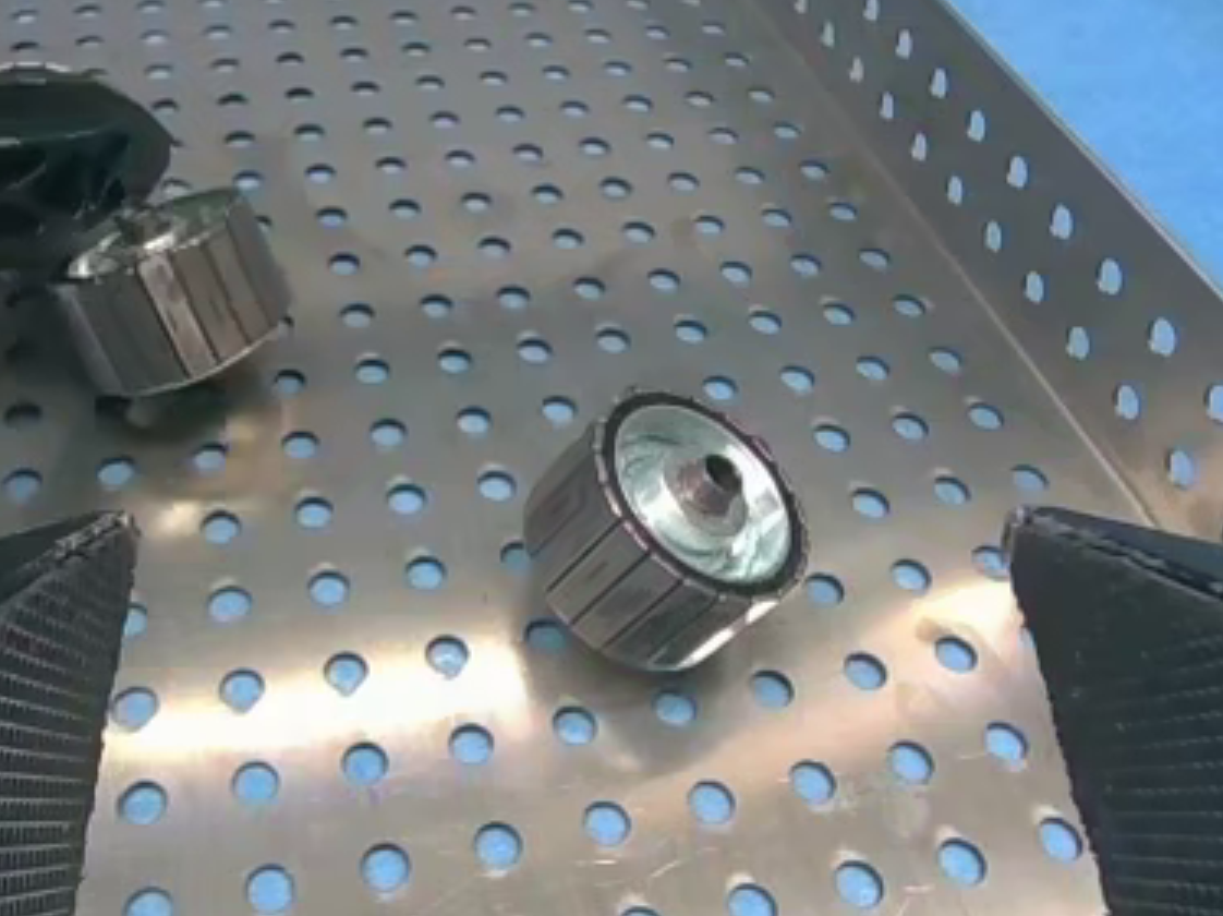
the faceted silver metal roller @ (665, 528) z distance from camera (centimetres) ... 20
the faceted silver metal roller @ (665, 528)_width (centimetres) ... 4
